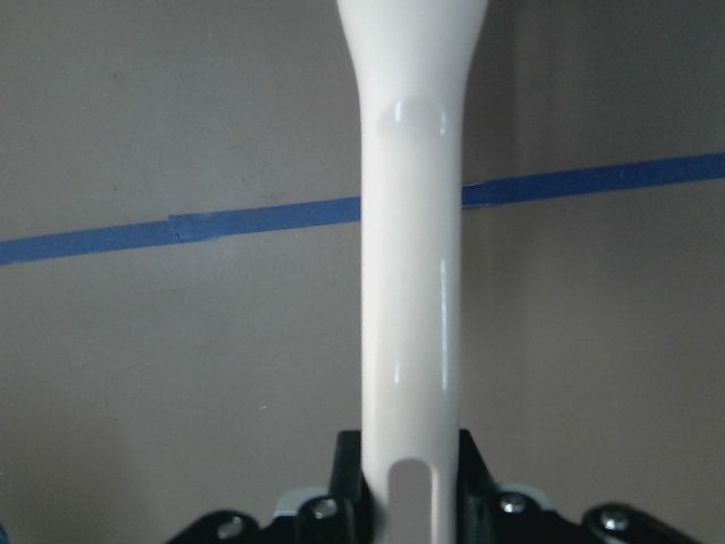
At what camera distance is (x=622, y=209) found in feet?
0.666

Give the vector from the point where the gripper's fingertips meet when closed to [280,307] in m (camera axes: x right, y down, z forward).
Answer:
(-0.048, -0.044, 0.060)

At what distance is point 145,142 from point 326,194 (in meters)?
0.069

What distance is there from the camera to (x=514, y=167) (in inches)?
7.72

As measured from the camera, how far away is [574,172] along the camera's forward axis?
19.7 centimetres

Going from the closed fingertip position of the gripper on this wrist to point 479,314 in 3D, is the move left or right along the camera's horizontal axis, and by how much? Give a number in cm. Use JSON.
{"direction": "right", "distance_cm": 3.6}

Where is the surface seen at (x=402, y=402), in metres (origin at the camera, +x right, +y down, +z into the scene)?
(0.008, 0.033, 0.127)

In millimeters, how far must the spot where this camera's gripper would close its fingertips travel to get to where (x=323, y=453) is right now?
101

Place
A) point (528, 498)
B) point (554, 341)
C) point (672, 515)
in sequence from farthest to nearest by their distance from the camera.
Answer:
point (672, 515) → point (554, 341) → point (528, 498)

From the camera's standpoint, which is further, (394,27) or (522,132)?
(522,132)

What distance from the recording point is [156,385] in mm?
235

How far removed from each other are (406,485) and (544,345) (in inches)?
4.75

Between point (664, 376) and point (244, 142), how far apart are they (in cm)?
20.6

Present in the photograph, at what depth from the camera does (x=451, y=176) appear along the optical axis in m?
0.126

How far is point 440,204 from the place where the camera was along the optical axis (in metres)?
0.125

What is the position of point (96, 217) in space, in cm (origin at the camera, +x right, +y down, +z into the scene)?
(-10.6, -2.0, 20.4)

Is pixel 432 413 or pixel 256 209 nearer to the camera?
pixel 432 413

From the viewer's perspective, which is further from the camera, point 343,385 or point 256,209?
point 343,385

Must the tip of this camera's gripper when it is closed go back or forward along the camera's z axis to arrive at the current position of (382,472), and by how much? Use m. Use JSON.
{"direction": "back", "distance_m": 0.032}

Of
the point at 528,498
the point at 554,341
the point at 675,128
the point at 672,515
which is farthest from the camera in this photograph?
the point at 672,515

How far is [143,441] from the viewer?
24.7cm

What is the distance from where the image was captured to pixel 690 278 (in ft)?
0.704

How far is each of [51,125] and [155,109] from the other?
39 mm

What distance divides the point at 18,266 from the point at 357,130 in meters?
0.148

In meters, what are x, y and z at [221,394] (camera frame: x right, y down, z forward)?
(-0.067, 0.057, 0.237)

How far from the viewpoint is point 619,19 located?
0.579ft

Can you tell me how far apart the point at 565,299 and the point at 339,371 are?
3.99 inches
